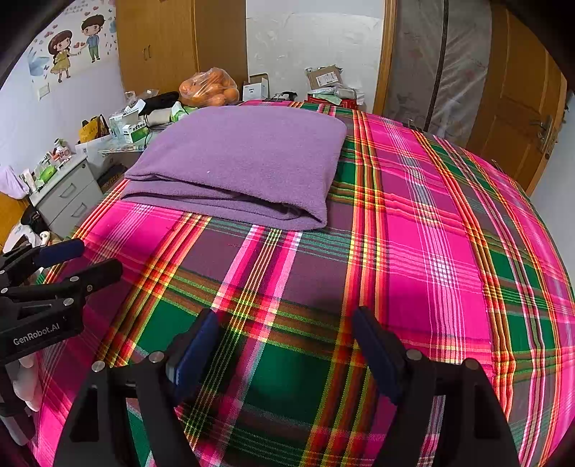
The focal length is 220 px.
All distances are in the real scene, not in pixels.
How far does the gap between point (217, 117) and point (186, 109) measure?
0.768 metres

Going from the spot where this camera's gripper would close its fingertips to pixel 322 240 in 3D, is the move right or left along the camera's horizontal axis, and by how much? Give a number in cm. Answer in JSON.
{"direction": "right", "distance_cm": 2.6}

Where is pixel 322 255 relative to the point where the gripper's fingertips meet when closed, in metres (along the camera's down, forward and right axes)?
(-0.034, 0.021, 0.025)

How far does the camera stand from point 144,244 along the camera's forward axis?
0.515 ft

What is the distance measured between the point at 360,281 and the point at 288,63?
167.0cm

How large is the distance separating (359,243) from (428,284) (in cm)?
6.1

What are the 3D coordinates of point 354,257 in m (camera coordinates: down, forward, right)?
(0.004, 0.150, 0.048)

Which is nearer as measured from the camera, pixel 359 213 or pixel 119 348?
pixel 119 348

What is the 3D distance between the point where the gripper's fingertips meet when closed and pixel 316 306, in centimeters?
1.8

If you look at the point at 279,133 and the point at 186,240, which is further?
the point at 279,133

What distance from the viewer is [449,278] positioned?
13.7cm

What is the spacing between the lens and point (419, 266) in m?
0.144

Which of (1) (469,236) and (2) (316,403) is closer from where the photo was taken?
(2) (316,403)

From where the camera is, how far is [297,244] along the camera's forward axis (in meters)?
0.157

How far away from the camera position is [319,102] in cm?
106.6

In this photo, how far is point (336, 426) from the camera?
83 millimetres

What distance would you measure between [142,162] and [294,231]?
18.3 centimetres

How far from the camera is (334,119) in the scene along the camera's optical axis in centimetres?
23.4

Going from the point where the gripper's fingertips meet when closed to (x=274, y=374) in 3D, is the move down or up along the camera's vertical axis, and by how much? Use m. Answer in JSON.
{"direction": "down", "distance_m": 0.027}

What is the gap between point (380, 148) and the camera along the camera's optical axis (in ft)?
0.892

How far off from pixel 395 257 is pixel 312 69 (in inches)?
61.37

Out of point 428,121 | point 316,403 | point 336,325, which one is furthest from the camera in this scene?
point 428,121

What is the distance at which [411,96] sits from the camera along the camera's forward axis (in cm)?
115.0

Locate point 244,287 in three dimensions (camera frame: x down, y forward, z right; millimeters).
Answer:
(22, 135, -26)

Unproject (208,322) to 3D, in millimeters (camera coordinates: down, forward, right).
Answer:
(34, 99, -37)

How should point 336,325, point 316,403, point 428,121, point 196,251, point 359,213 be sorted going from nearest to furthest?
point 316,403 → point 336,325 → point 196,251 → point 359,213 → point 428,121

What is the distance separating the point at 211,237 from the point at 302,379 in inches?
4.64
